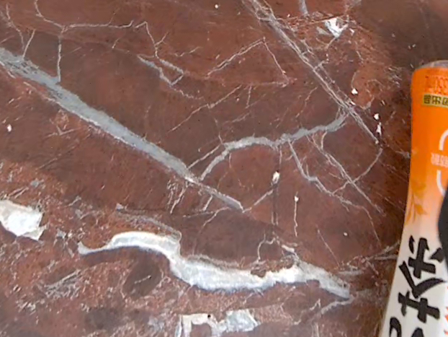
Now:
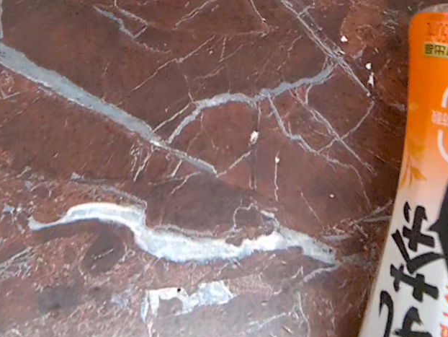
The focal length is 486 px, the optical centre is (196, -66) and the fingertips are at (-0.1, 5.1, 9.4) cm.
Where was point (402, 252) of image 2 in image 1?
[408, 280]
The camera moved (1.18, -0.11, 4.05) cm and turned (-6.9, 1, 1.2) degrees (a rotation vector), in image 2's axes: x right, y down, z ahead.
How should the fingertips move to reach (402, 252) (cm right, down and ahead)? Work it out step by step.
Same point in image 1: (408, 280)
Lens distortion: small
Without the rotation = (408, 280) rotated by (6.9, -1, -1.2) degrees = (389, 192)
Parallax in y = 192 − 252 = -60 px
Pixels from centre = 192 − (-66) = 258 px
Depth = (focal length × move down − pixels from centre × move ahead) / parallax = (486 × (-0.11) − 258 × 4.05) / (-60) = (-53.46 − 1044.9) / (-60) = -1098.36 / (-60) = 18.3 cm
Right of the camera ≈ 7.7 cm
Down from the camera ≈ 11.3 cm
From the fingertips = (right, down, depth) − fingertips = (7.7, 11.3, 18.3) − (-0.1, 5.1, 9.4) = (7.8, 6.2, 8.9) cm
Would the fingertips close on that exact spot? no
